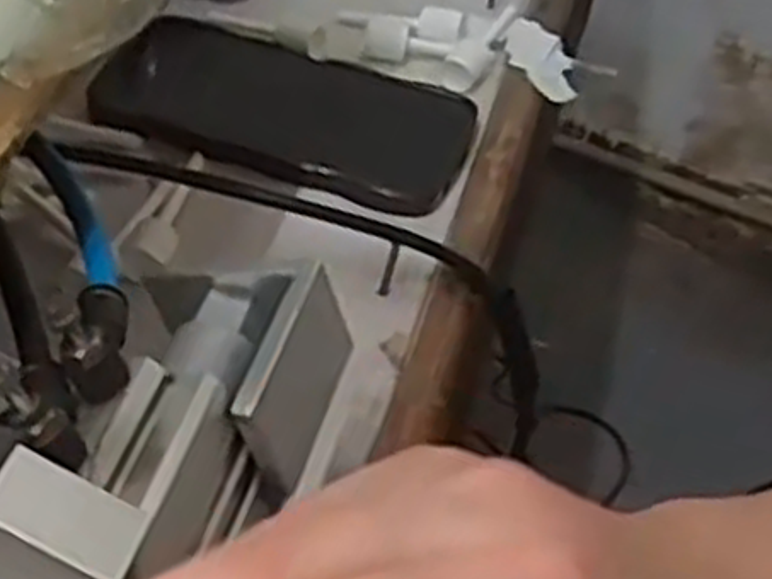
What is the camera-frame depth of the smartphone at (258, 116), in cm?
54.2
